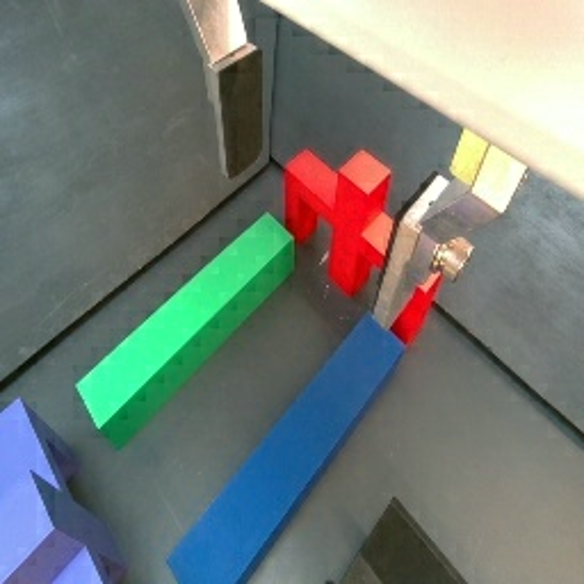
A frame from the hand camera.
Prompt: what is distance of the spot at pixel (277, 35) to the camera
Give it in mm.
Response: Close to 414 mm.

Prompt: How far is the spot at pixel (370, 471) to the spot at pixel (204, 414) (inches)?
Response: I'd say 5.4 in.

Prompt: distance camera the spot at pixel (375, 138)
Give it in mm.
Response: About 364 mm.

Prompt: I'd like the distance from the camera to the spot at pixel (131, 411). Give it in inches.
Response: About 10.6 in from the camera.

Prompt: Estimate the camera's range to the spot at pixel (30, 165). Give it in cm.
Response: Somewhere near 30.4 cm.

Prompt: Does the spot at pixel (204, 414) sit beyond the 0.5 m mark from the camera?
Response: No

